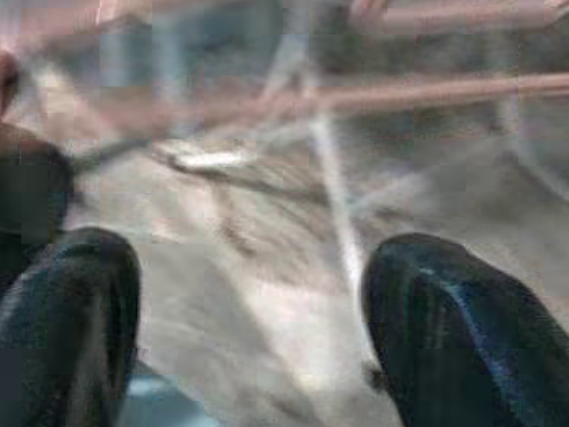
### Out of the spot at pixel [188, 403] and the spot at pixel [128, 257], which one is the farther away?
the spot at pixel [188, 403]

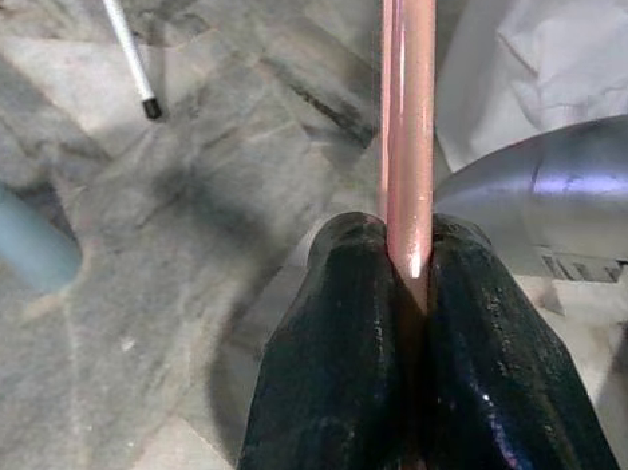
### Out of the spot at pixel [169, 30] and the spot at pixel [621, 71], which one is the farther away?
the spot at pixel [169, 30]

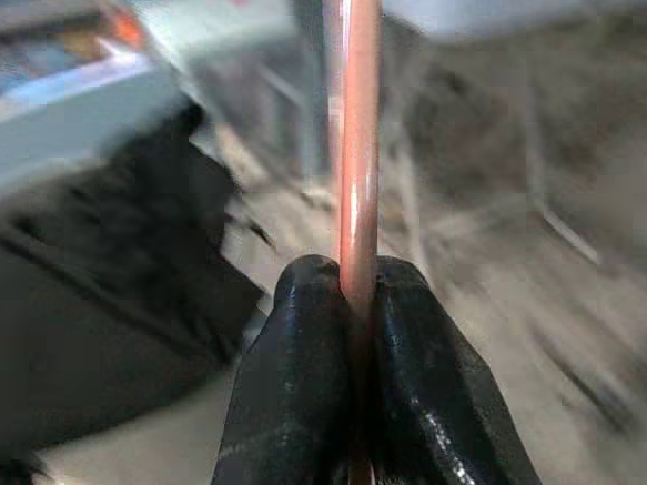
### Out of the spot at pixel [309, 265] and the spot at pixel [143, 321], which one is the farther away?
the spot at pixel [143, 321]

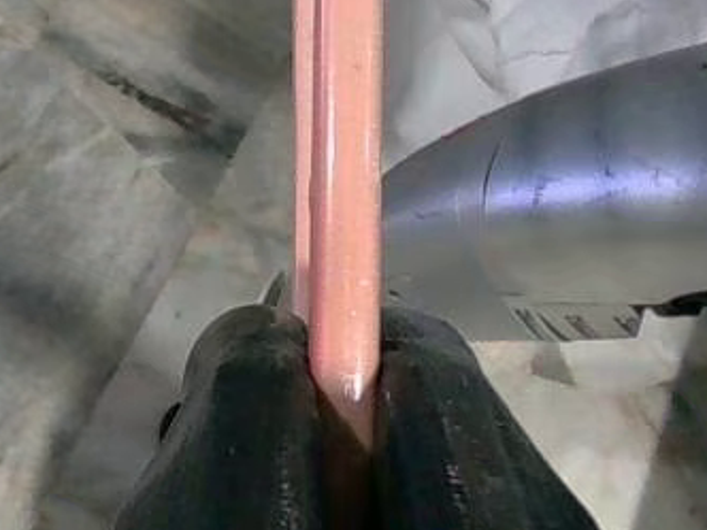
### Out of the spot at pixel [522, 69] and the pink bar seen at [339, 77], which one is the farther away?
the spot at pixel [522, 69]

